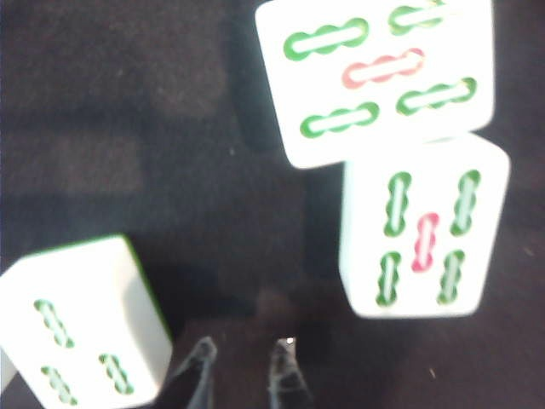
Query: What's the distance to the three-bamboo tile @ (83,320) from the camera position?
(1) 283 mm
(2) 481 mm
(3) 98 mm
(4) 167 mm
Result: 3
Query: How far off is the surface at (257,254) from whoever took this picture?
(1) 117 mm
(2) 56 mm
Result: 1
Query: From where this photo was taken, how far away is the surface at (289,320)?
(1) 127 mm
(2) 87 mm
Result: 1
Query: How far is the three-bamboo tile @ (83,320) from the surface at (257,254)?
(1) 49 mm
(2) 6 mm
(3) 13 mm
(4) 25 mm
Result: 1
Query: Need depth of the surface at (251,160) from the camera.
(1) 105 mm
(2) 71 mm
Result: 1
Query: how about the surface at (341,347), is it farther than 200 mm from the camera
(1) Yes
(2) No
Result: 2
